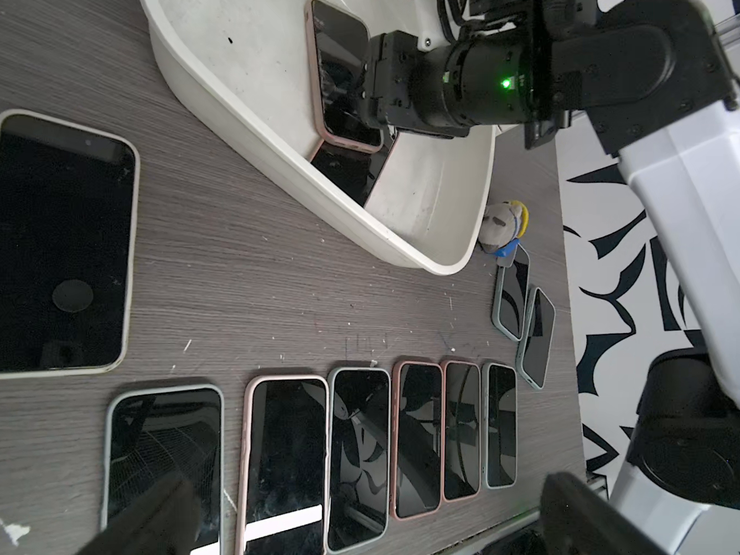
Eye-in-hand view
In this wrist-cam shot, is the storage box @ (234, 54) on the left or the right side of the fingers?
left
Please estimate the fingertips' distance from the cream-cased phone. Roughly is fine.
about 25 cm
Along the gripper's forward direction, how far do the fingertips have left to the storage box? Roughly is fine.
about 33 cm
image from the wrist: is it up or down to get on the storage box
up
